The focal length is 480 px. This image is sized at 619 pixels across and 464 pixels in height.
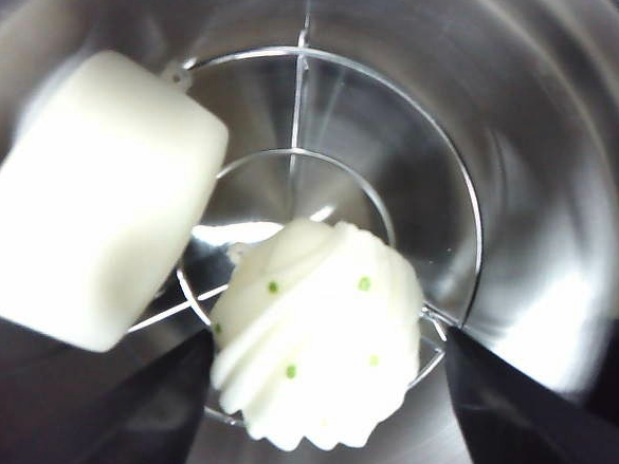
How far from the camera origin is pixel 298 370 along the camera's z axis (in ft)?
0.334

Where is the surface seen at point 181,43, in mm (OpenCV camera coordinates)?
(-35, -52, 133)

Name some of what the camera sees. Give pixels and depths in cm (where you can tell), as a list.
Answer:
- ridged white bun (309, 295): 10.0 cm
- smooth cream bun (98, 200): 9.0 cm
- steel wall (531, 189)
- wire rack (298, 105)

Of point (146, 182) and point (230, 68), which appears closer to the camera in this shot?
point (146, 182)

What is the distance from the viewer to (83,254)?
92mm

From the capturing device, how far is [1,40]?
0.102 m

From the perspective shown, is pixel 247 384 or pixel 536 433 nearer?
pixel 536 433

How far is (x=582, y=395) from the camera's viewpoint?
114 mm

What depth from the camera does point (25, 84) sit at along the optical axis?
112mm

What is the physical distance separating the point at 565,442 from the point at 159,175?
8.4cm

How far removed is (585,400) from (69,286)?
0.387 feet

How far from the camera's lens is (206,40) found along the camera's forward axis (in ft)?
0.448

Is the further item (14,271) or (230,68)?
(230,68)

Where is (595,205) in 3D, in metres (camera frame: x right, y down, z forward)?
(0.070, -0.007, 0.116)

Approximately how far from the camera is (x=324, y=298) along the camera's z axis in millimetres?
101

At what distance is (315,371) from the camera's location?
0.102 meters

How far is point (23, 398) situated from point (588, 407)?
0.142 m

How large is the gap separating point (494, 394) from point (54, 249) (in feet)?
0.285
